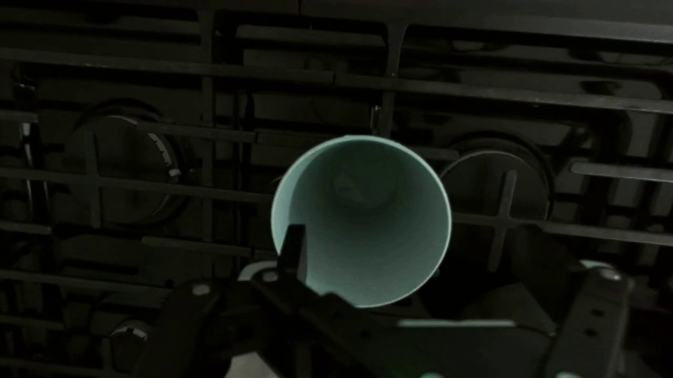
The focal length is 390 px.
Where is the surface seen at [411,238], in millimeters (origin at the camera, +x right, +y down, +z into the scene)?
(44, 29, 235)

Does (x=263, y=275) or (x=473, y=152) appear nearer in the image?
(x=263, y=275)

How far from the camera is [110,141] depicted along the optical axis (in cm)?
37.0

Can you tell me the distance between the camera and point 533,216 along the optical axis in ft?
1.115

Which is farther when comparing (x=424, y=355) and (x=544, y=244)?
(x=544, y=244)

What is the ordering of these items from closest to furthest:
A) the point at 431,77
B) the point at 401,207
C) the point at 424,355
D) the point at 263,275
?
the point at 424,355 < the point at 263,275 < the point at 401,207 < the point at 431,77

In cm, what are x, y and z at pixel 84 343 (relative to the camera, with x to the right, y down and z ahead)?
(-27.4, 16.4, 41.6)

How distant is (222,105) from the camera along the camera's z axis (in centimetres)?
34.1

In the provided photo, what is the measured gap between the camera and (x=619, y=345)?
82 millimetres

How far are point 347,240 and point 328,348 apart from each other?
0.612 feet

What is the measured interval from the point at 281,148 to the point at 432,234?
18.6 centimetres

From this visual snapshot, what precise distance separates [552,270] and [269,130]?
0.890ft

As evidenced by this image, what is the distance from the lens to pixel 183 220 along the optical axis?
1.295 feet

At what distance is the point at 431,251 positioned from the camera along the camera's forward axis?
201mm

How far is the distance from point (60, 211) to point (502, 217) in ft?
1.382

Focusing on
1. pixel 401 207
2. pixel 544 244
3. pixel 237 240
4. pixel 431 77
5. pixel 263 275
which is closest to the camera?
pixel 263 275

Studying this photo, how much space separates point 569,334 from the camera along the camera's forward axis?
0.083 m

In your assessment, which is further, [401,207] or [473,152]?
[473,152]

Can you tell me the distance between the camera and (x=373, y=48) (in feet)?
1.043

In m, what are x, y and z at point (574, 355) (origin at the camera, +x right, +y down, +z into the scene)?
(0.046, 0.032, 0.075)

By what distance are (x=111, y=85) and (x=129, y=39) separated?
2.34 inches

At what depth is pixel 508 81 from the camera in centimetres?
31.9

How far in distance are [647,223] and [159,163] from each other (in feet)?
1.478
